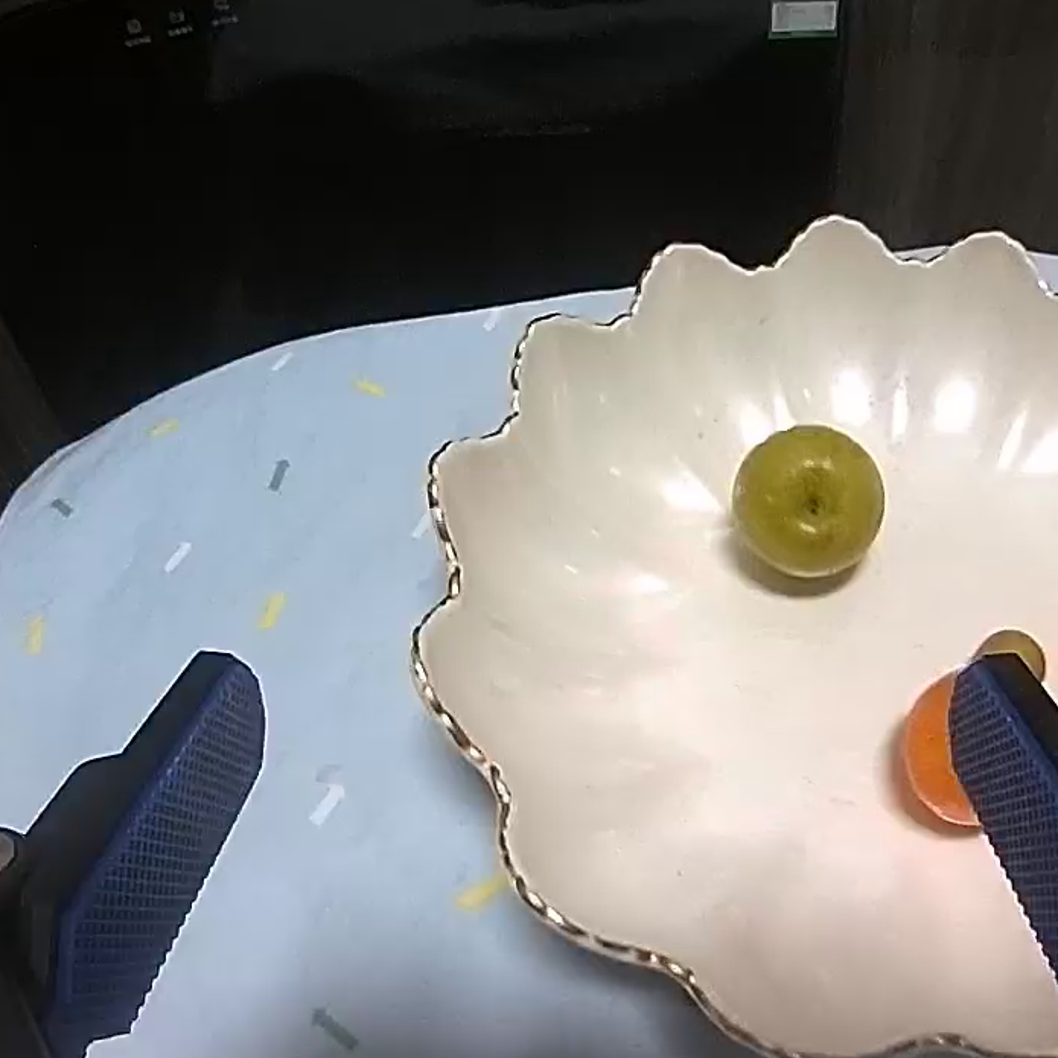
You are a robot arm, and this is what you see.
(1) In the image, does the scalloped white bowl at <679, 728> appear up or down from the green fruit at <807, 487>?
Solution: down
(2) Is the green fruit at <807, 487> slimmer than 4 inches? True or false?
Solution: true
